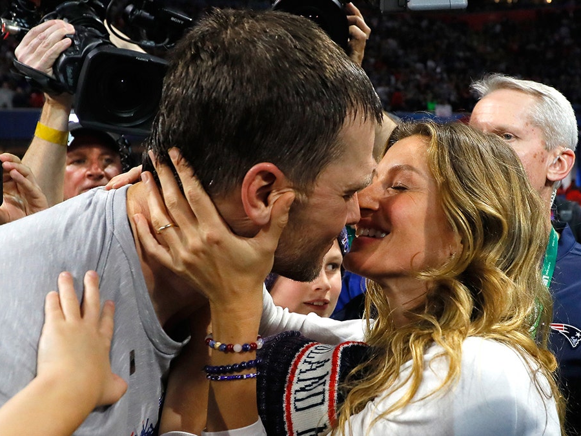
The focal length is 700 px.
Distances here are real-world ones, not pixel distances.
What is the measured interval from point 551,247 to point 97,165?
2164 mm

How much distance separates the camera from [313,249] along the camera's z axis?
1.39 metres

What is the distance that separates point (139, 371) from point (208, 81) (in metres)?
0.56

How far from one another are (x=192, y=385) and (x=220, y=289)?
29 centimetres

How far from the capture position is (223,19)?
49.5 inches

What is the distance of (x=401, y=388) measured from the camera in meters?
1.38

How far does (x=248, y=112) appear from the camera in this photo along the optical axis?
1181 mm

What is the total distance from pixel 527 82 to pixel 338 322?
122 cm

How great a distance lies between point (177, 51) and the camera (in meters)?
1.28

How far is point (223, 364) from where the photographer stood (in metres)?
1.38

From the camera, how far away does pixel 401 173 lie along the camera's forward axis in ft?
5.55

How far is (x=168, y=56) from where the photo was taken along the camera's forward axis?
143 cm

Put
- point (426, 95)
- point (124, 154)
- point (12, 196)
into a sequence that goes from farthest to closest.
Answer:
point (426, 95) > point (124, 154) > point (12, 196)

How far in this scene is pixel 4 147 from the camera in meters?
12.8

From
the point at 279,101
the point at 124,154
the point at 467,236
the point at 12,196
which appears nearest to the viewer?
the point at 279,101

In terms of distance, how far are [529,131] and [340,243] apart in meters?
0.79

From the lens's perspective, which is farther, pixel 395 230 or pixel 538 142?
pixel 538 142

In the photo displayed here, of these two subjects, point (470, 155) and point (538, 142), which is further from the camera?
point (538, 142)

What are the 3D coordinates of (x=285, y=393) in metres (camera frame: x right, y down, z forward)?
(-0.01, 0.39, 1.54)

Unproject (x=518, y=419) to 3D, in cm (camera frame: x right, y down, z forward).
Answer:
(43, 38, 129)

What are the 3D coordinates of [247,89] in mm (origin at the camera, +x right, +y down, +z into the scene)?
(-72, -215, 1173)

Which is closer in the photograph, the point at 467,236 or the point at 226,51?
the point at 226,51

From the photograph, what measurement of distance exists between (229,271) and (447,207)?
22.6 inches
